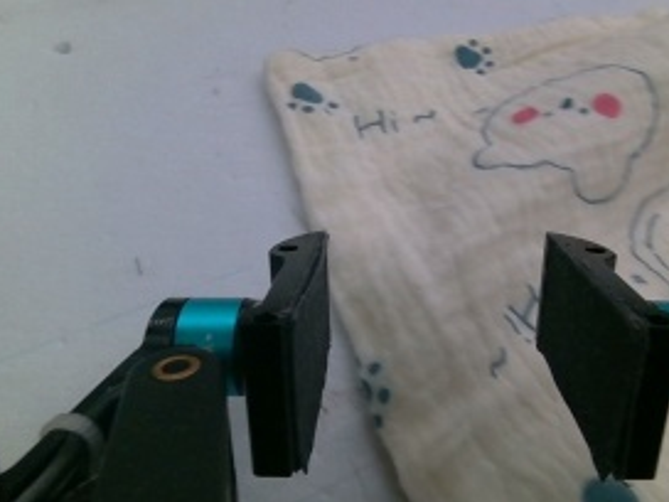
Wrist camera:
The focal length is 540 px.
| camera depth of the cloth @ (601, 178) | 155 mm |
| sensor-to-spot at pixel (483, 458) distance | 112 mm |
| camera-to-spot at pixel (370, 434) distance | 115 mm |
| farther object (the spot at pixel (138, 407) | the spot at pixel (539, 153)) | The spot at pixel (539, 153) |
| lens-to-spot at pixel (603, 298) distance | 76 mm |
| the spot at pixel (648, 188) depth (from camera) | 158 mm |
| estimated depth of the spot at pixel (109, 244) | 145 mm |
